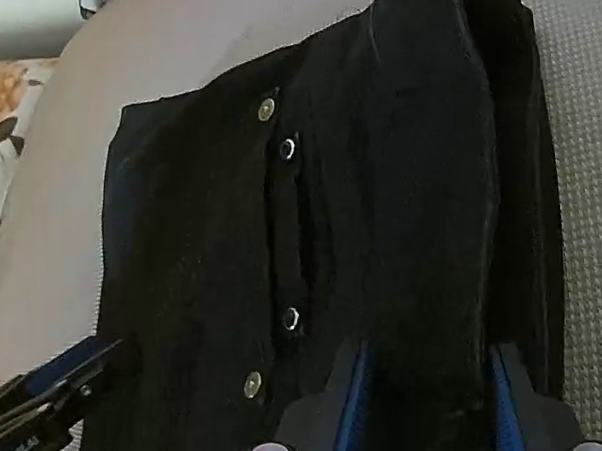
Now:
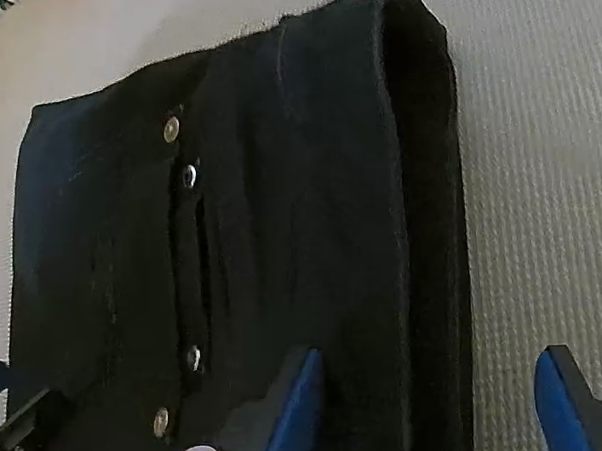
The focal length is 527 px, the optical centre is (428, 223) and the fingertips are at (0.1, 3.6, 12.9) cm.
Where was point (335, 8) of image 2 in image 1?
out of view
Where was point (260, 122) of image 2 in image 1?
[356, 98]
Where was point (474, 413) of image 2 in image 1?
[561, 395]
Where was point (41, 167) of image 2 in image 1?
[131, 162]
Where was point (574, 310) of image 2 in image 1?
out of view
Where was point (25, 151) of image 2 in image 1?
[114, 150]
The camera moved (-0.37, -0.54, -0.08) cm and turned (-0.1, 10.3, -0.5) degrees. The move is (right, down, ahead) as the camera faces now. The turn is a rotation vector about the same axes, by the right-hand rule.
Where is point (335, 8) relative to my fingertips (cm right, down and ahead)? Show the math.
Same point in image 1: out of view, so can't triangulate
Depth ≈ 15.0 cm
Right of the camera ≈ -2.8 cm
Down from the camera ≈ -6.6 cm
From the fingertips = (right, down, depth) − fingertips = (-2.8, -6.6, 15.0) − (0.1, 3.6, 12.9) = (-2.9, -10.2, 2.1) cm
If I closed now, would that point be between the fingertips? no
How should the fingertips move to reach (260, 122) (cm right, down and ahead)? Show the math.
Same point in image 1: (356, 98)
Lens distortion: too large to triangulate
Depth ≈ 15.9 cm
Right of the camera ≈ -5.3 cm
Down from the camera ≈ -3.2 cm
From the fingertips = (right, down, depth) − fingertips = (-5.3, -3.2, 15.9) − (0.1, 3.6, 12.9) = (-5.4, -6.8, 3.0) cm
If I closed now, would that point be between the fingertips? no
